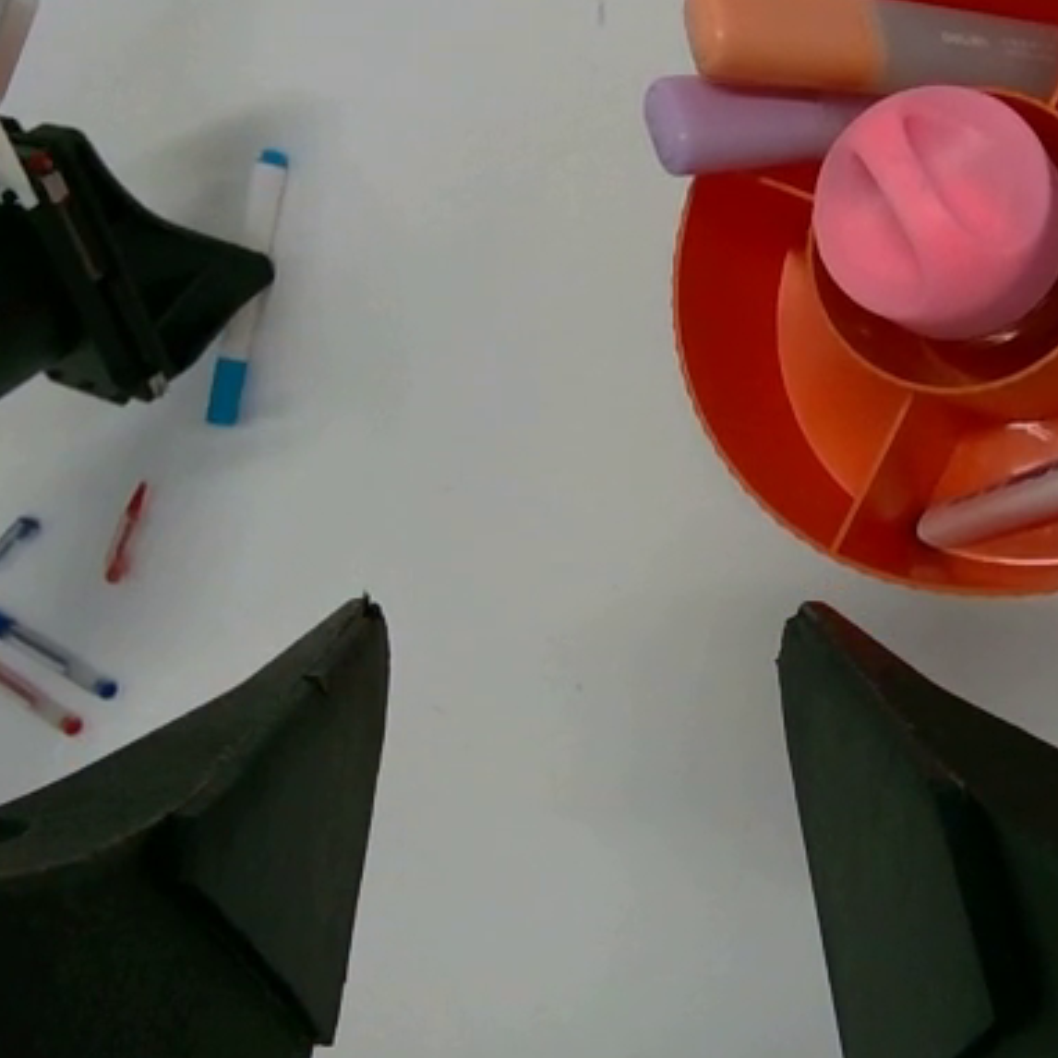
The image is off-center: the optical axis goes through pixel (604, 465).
Camera-frame coordinates of the pink-capped bottle (x right, y forward, z up), in cm?
[5.5, 18.0, 4.2]

